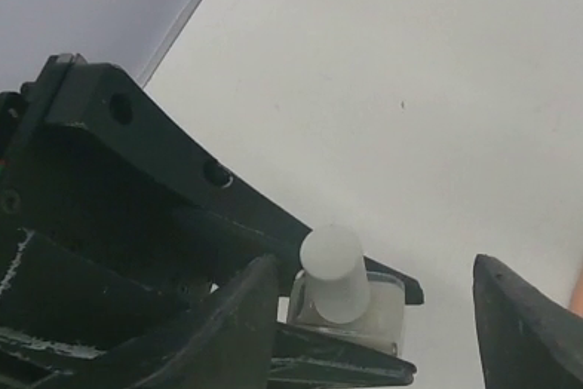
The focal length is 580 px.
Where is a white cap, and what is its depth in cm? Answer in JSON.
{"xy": [330, 254], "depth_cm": 14.4}
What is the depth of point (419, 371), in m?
0.446
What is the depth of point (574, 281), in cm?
42.5
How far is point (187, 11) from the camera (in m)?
0.694
